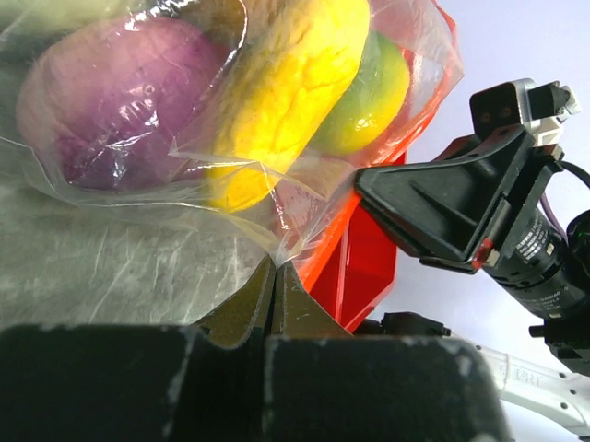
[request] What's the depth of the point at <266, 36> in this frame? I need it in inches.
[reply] about 5.8 inches
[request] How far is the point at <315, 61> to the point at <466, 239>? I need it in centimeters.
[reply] about 13.9 centimeters
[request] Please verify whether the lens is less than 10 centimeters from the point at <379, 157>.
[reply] no
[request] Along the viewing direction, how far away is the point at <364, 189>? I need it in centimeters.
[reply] about 20.3 centimeters
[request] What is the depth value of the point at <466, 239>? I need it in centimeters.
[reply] about 21.5 centimeters
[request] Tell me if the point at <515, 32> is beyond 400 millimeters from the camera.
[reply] yes
